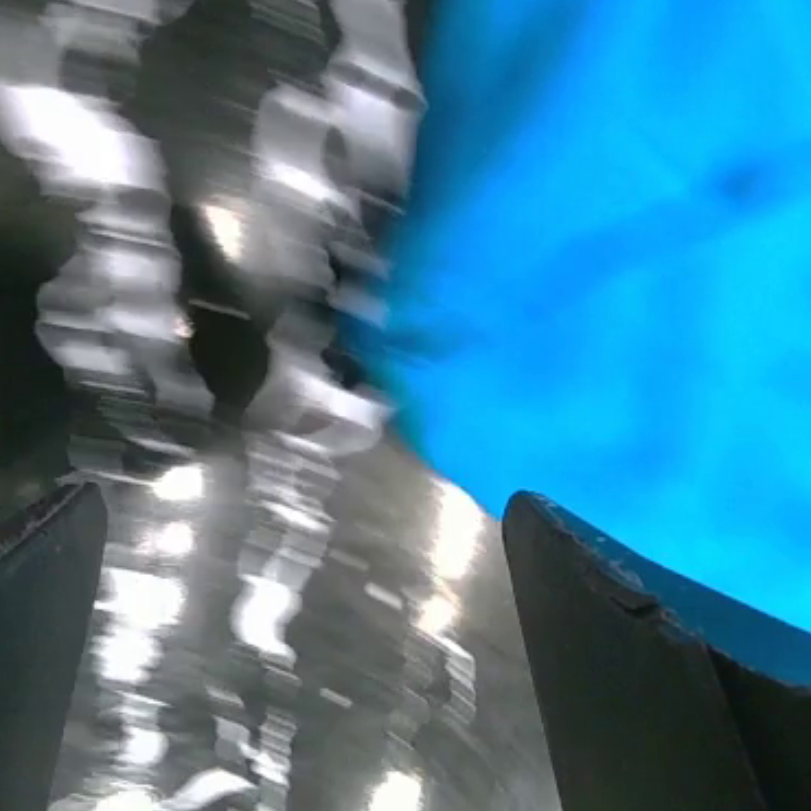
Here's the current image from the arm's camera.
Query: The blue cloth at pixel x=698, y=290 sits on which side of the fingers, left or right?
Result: Right.
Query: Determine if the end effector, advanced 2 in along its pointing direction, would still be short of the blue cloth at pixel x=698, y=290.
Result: Yes
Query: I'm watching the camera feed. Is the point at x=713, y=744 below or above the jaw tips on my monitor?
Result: Below.
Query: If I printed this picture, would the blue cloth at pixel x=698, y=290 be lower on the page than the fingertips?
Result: No.
